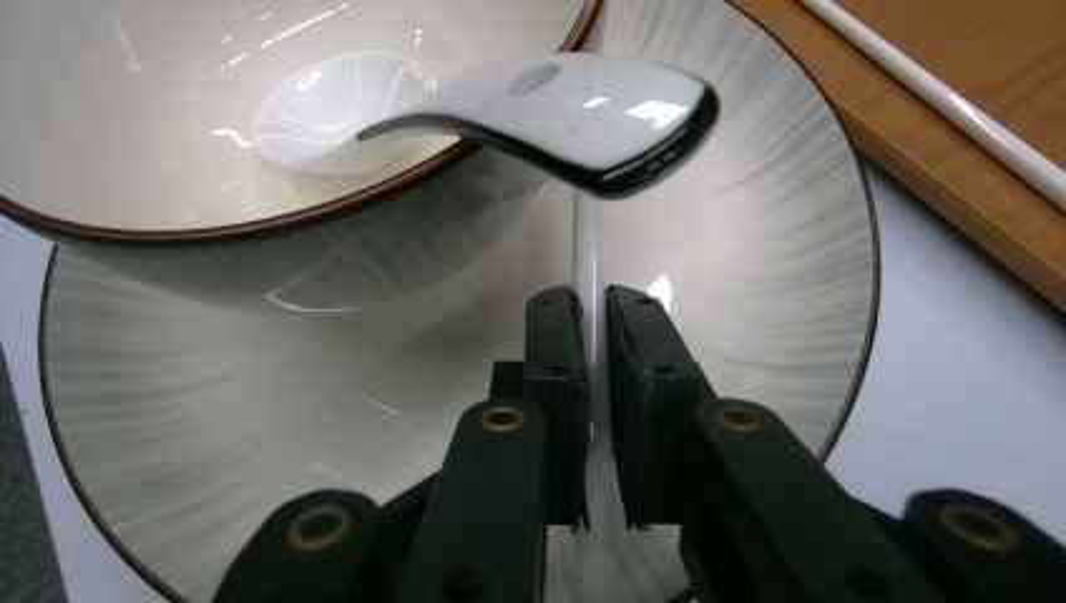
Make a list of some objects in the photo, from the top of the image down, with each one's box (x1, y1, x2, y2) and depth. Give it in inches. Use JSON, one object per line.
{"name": "white ceramic plate", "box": [43, 0, 877, 600], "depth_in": 4.7}
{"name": "white ceramic bowl", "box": [0, 0, 601, 312], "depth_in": 4.4}
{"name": "brown wooden tray", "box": [732, 0, 1066, 312], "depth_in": 6.3}
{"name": "white ceramic spoon", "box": [254, 50, 719, 198], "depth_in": 2.0}

